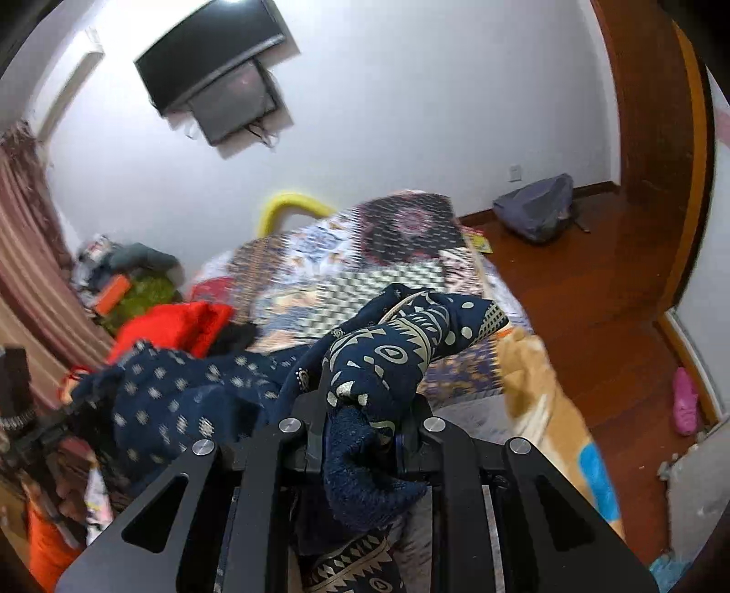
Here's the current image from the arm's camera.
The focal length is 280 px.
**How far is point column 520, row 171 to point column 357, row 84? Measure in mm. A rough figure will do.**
977mm

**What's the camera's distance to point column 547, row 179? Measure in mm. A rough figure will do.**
1077mm

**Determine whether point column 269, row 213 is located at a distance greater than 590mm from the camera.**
yep

